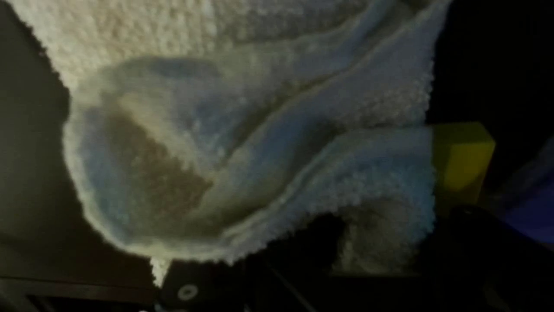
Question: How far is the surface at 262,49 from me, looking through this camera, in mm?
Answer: 96 millimeters.

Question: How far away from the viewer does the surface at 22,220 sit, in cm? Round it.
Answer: 20 centimeters.

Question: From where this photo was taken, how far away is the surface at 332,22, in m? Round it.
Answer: 0.10 meters.

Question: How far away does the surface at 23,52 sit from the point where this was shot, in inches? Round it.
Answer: 5 inches.

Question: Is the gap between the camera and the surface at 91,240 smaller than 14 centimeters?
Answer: No.

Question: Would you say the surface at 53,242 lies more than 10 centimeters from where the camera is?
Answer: Yes.

